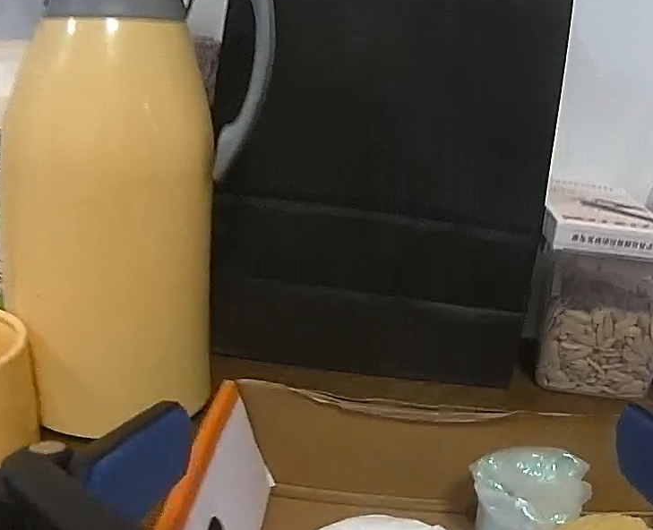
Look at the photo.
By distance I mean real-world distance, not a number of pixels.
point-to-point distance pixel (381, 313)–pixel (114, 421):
21.9 cm.
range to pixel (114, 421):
39.0 cm.
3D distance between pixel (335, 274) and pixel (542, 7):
25.0 cm.
